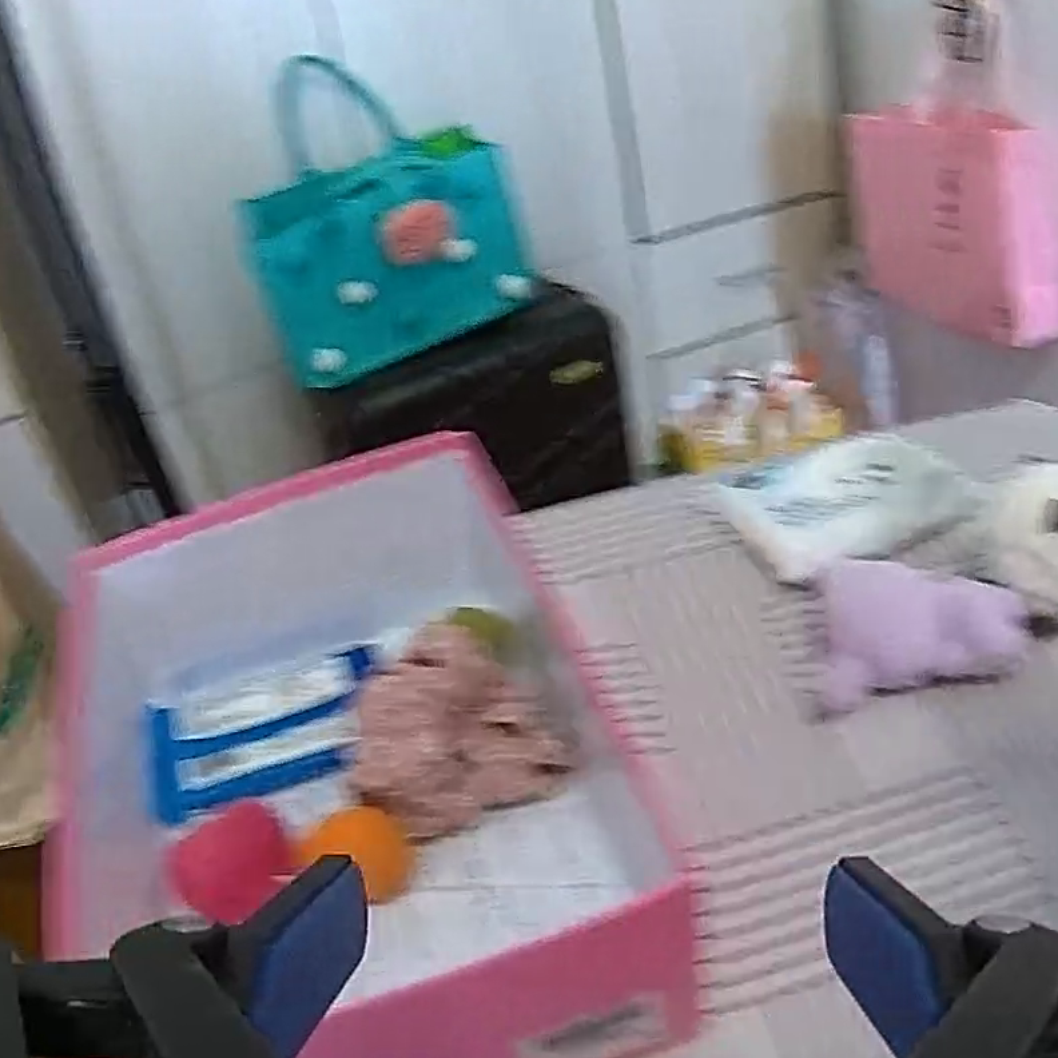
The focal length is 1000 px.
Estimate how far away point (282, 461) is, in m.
1.259
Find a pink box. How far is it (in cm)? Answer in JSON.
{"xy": [315, 563], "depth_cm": 48.7}
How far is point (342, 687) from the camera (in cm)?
49.0
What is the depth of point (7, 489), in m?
1.203
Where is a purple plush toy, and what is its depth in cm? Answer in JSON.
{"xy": [895, 623], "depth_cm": 45.1}
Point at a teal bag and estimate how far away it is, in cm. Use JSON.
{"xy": [390, 255], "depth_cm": 97.2}
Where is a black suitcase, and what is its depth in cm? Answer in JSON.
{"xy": [531, 382], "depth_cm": 110.0}
